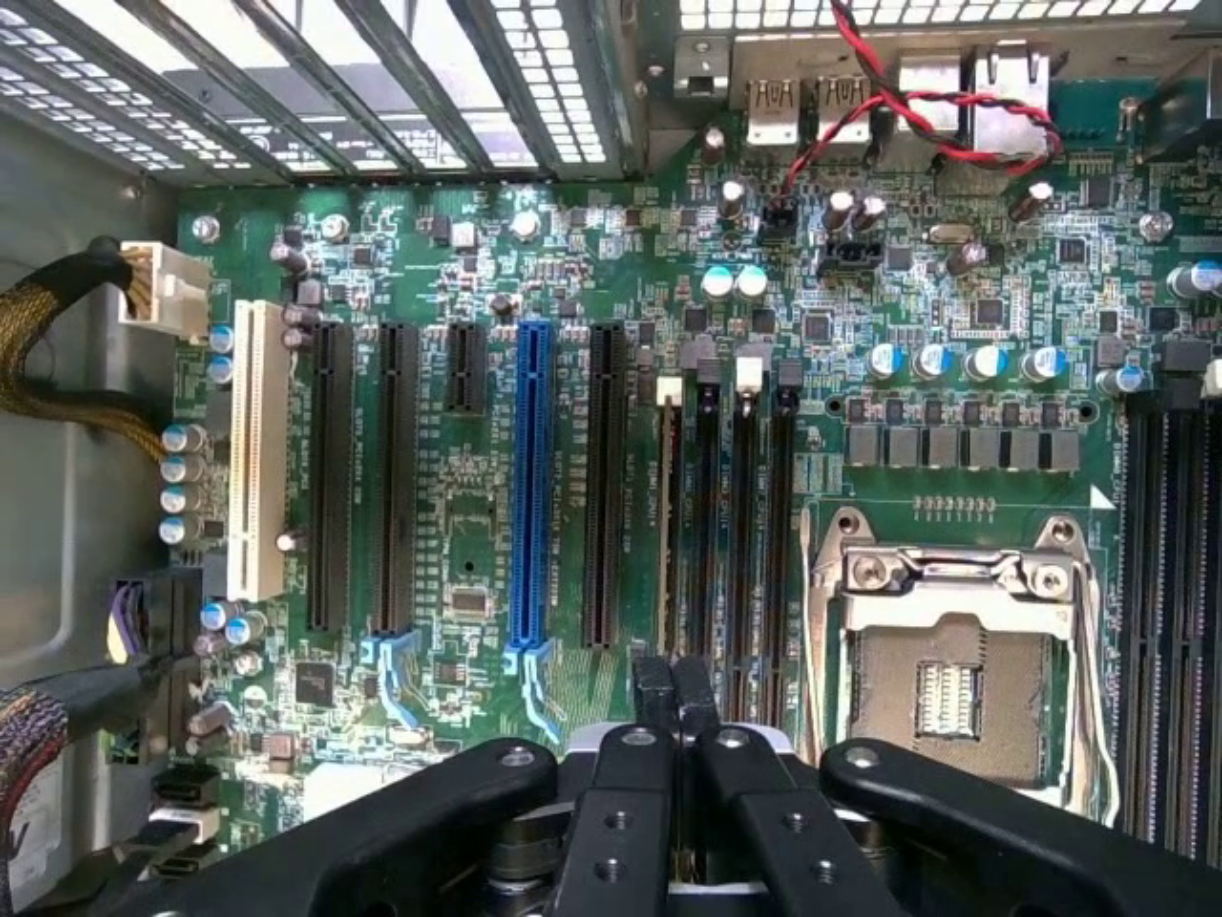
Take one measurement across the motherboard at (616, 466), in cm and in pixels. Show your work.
Physical span ~ 28.9 cm
Opposite edges: (165, 467), (1205, 465)
Span in pixels = sqrt((1205 - 165)**2 + (467 - 465)**2) = 1040 px
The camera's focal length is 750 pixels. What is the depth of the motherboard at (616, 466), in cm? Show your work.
Depth = focal length * physical span / span in pixels = 750 * 28.9 / 1040 = 20.8 cm
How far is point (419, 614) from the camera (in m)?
0.22
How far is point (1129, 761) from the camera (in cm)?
19.5
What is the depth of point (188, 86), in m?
0.17
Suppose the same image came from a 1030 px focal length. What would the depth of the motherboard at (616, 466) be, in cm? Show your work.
Depth = focal length * physical span / span in pixels = 1030 * 28.9 / 1040 = 28.6 cm
